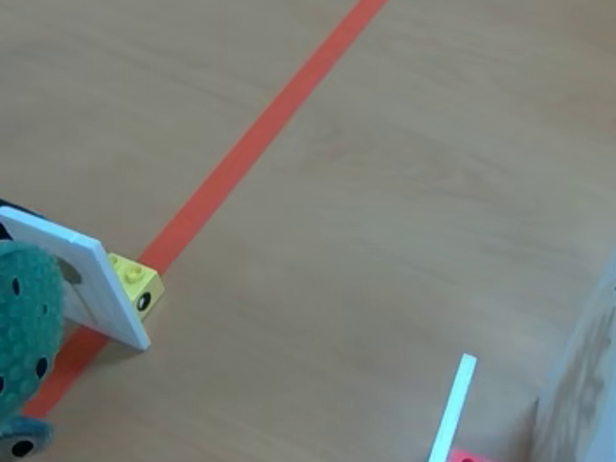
Pick the nearer of the spot at column 244, row 315 and the spot at column 307, row 44.
the spot at column 244, row 315

Need to know the nearer one: the spot at column 532, row 403 or the spot at column 126, row 242.
the spot at column 532, row 403

Which sits further from the lens, the spot at column 319, row 450 or the spot at column 130, row 217?
the spot at column 130, row 217

So how far away from us is the spot at column 76, row 382 in this picture?
375 millimeters

The spot at column 319, row 450 to the spot at column 532, row 403, how far?
112 millimeters

What's the 3D distance the spot at column 307, row 44 to the spot at column 76, row 382?
299 millimeters

